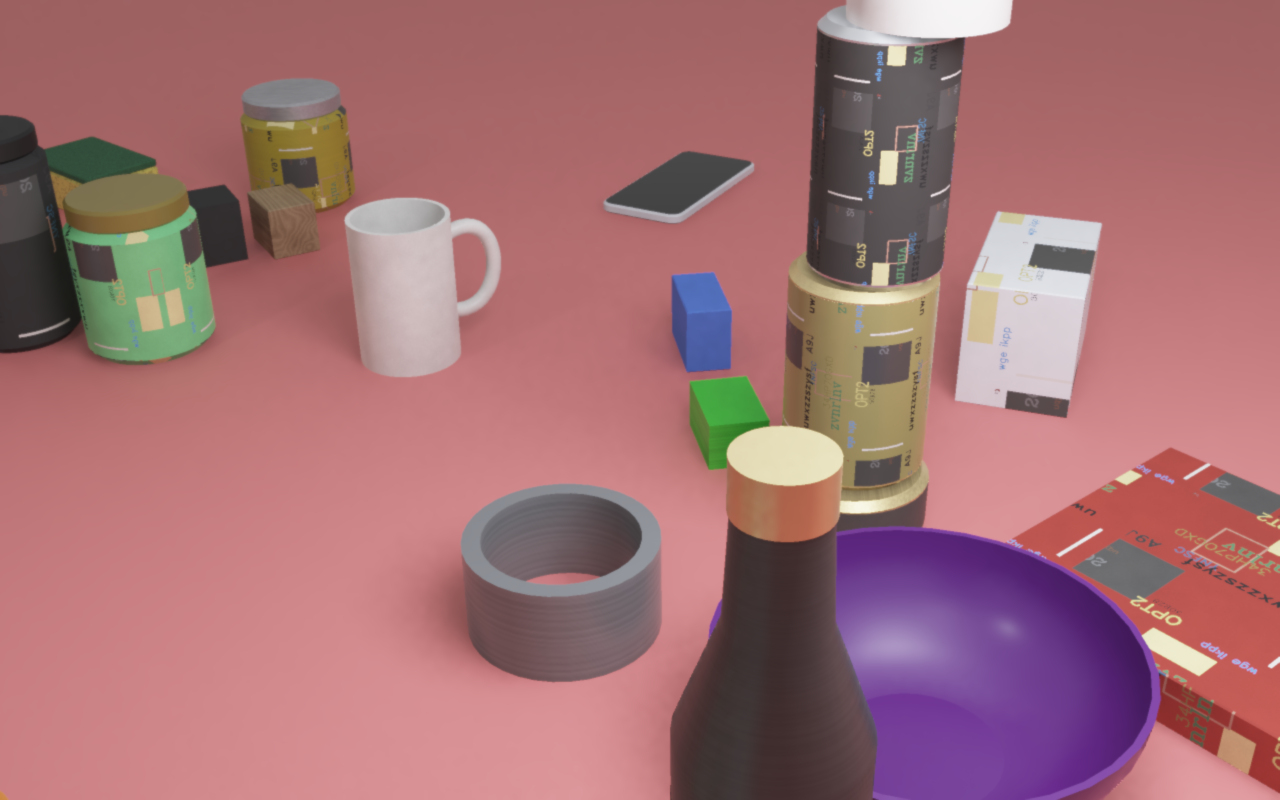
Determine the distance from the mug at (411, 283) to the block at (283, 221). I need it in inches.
9.5 inches.

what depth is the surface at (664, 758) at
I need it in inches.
23.4 inches.

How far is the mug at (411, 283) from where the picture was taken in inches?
34.5 inches.

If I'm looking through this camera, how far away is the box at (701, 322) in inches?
35.0 inches.

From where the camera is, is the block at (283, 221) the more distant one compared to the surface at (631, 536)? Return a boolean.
True

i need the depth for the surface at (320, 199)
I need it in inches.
45.6 inches.

